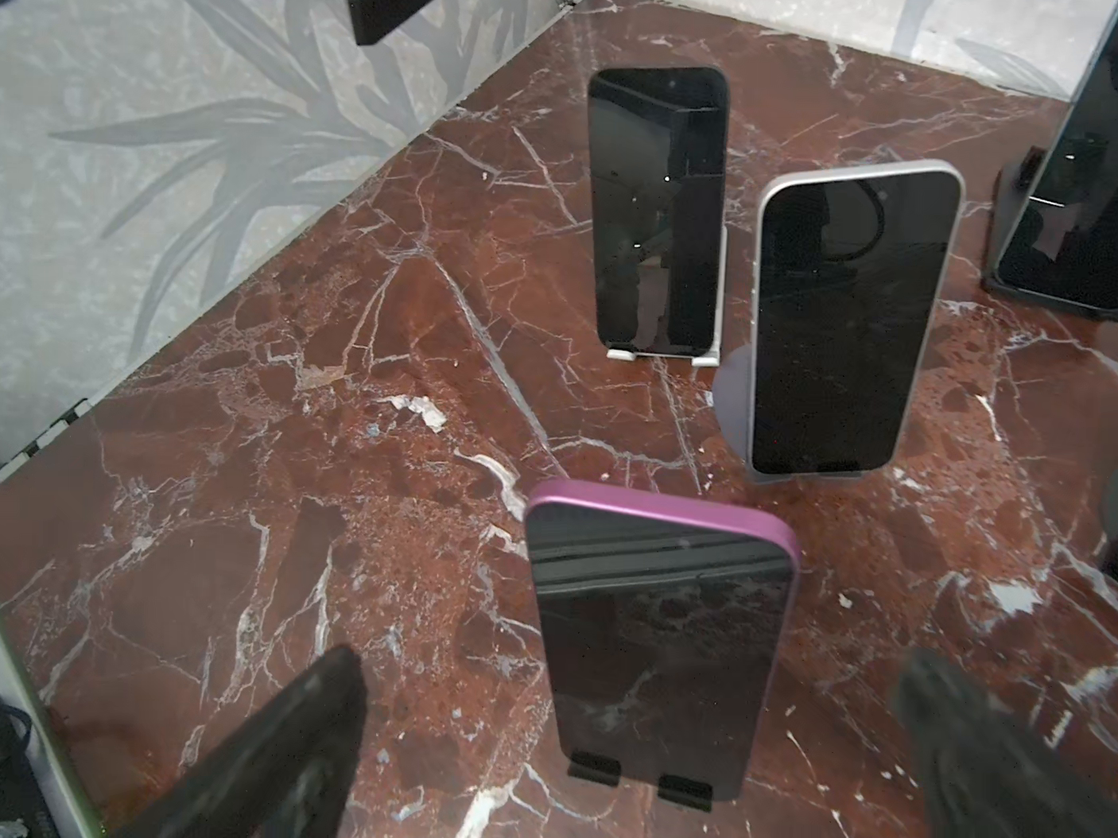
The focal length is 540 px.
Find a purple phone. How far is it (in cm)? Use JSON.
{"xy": [661, 577], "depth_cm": 14.1}
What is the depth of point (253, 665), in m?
0.288
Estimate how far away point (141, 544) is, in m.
0.332
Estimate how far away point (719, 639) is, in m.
0.150
